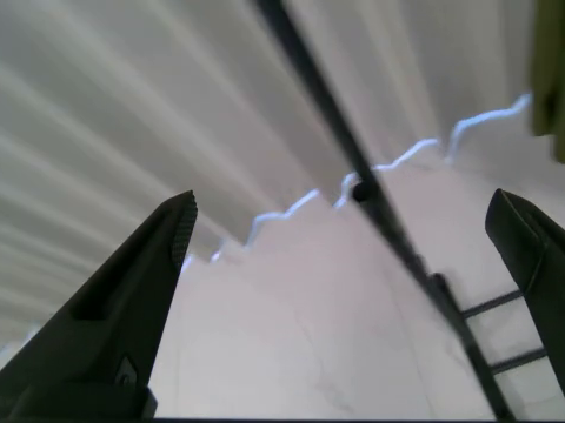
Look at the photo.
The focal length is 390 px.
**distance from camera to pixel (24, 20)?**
Around 0.832 m

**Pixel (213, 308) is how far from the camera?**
Around 1.414 m

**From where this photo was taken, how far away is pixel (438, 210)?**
Around 1.152 m

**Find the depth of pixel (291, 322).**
Around 1.221 m

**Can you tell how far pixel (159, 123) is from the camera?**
Around 1.088 m

